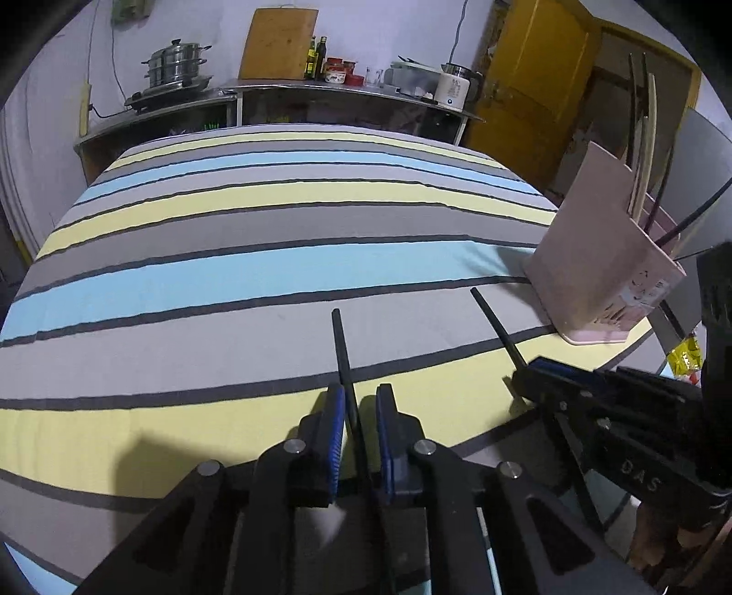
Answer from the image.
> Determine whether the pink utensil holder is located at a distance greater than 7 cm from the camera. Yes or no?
Yes
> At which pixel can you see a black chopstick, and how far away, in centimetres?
x=340, y=348, 14.2 cm
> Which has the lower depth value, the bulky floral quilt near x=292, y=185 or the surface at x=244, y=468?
I don't see any bulky floral quilt in this image.
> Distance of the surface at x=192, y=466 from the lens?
Approximately 9.1 cm.
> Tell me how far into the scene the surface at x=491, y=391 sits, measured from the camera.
Depth: 14.1 cm.
